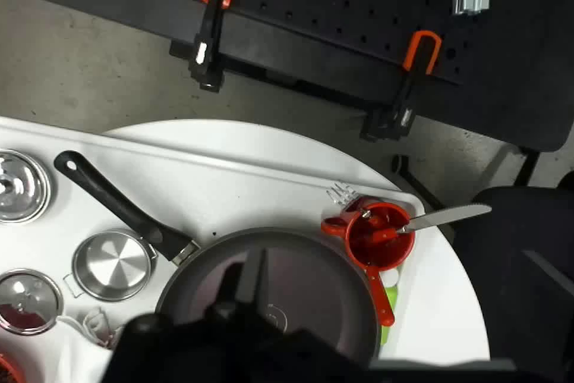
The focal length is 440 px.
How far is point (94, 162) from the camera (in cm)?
57.2
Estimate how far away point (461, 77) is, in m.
0.47
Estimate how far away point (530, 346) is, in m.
0.85
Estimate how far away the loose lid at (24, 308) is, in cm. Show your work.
Physical size ≈ 9.1 cm
Edge pixels: (24, 270), (24, 335)
Size in the image = 335 − 270 = 65 px
Distance from the camera = focal length × physical size / size in the image = 440 × 9.1 / 65 = 61.6 cm
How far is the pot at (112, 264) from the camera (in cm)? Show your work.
Physical size ≈ 10.5 cm
Edge pixels: (73, 253), (148, 281)
Size in the image = √((148 − 73)² + (281 − 253)²) = 80 px
Distance from the camera = focal length × physical size / size in the image = 440 × 10.5 / 80 = 57.8 cm
